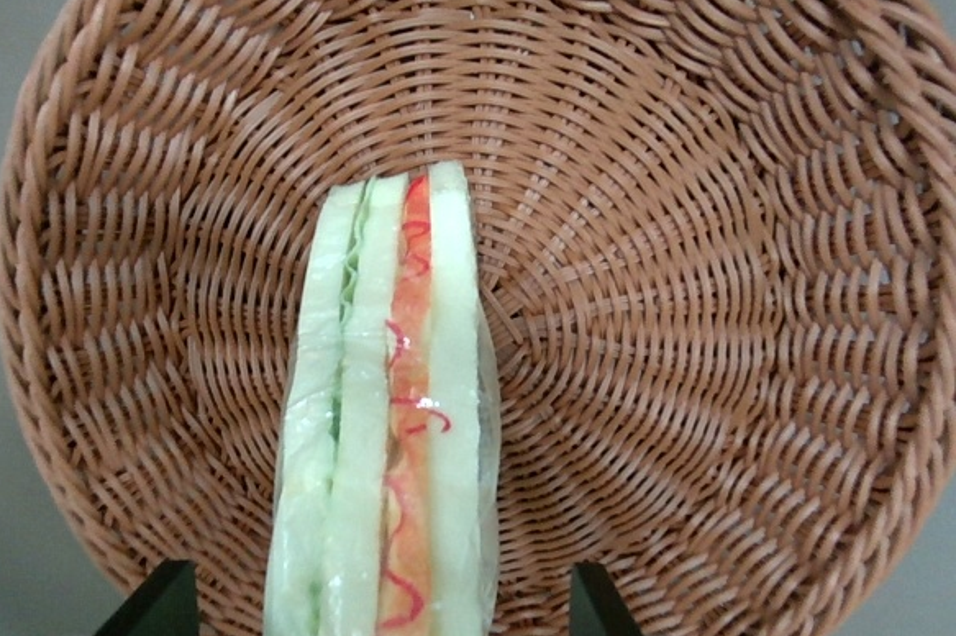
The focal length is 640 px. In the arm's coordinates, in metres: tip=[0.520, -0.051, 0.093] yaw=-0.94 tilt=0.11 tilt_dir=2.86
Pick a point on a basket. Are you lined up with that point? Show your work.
Basket: pixel (705, 154)
Going straight down, the gripper lands at: (388, 572)
Error right in the image ≈ 0.096 m
Error up in the image ≈ 0.108 m
Image right, in the arm's axes = (cos(yaw), sin(yaw)) = (cos(-0.94), sin(-0.94)) = (0.590, -0.808)
Image up, in the arm's axes = (-sin(yaw), cos(yaw)) = (0.808, 0.590)
Move = error right × image right + error up × image up = 0.096 × (0.590, -0.808) + 0.108 × (0.808, 0.590) = (0.144, -0.014) m
Target = tip + move = (0.520, -0.051) + (0.144, -0.014) = (0.664, -0.065) m
Length of the move = √(0.144² + (-0.014)²) = 0.145 m
Lined up (within 0.02 m)? 0.145 ≥ 0.02, so no
